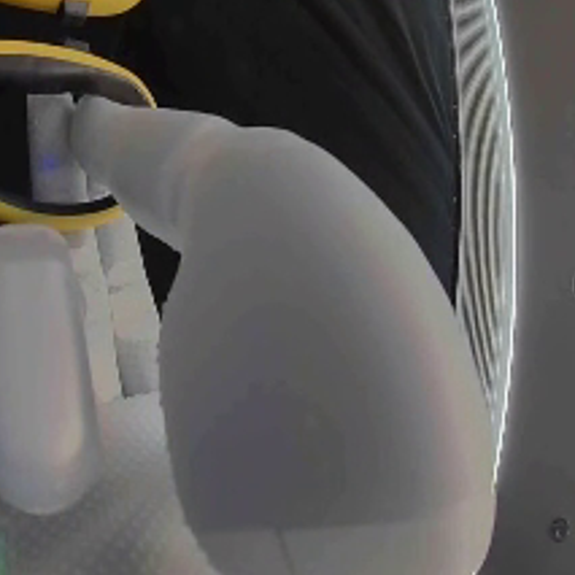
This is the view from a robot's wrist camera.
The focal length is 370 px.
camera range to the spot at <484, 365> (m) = 1.26
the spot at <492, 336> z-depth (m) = 1.25
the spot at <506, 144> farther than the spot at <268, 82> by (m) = 0.64
